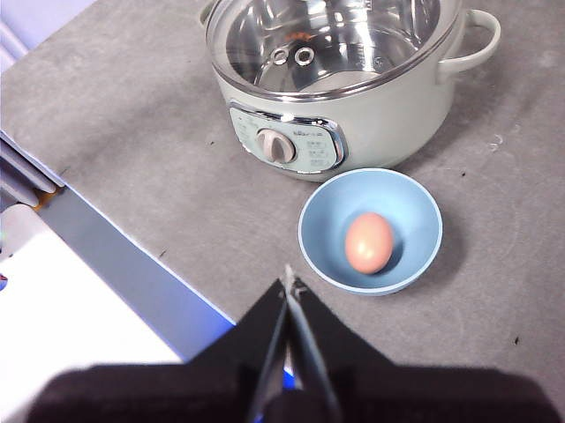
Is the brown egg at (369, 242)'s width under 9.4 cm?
yes

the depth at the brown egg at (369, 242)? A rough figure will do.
Depth: 35 cm.

